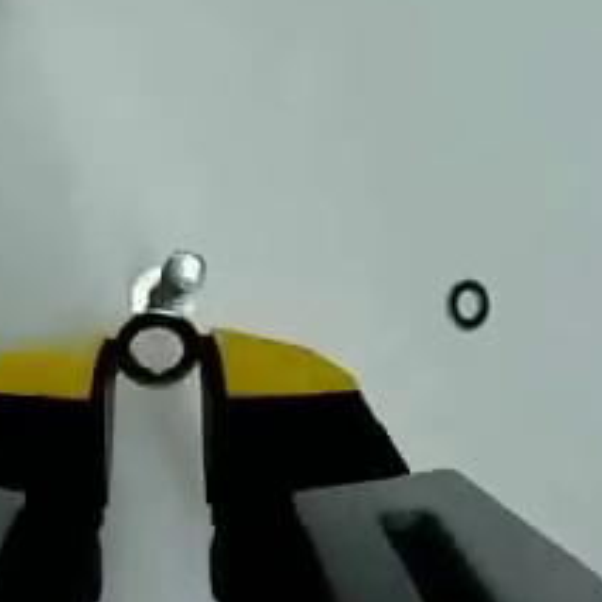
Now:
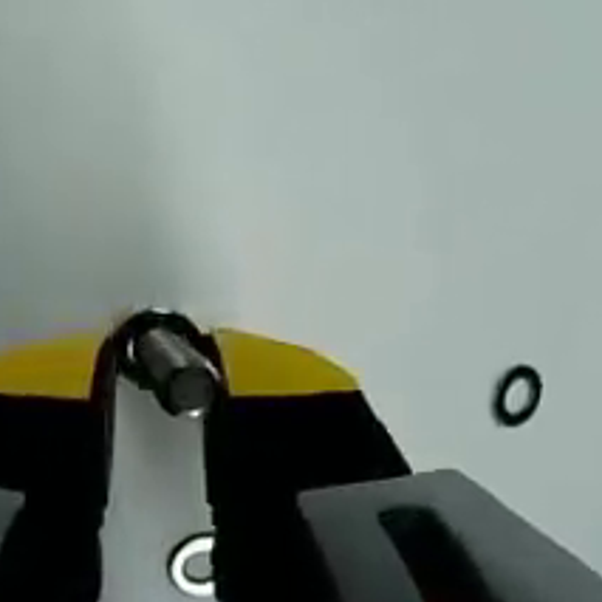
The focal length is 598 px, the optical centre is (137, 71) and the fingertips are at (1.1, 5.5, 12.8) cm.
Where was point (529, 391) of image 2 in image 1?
[478, 301]
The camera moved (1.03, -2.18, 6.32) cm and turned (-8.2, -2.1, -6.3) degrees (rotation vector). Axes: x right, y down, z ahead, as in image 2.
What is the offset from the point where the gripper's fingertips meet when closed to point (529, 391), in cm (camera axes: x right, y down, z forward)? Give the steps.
Same point in image 1: (478, 301)
Lens distortion: too large to triangulate
Depth by eye: about 13.4 cm
Right of the camera: about 12.0 cm
Down from the camera: about 9.8 cm
Offset = (right, down, depth) - fingertips = (12.0, 9.8, 13.4) - (1.1, 5.5, 12.8) = (10.9, 4.3, 0.6) cm
Between the fingers? no
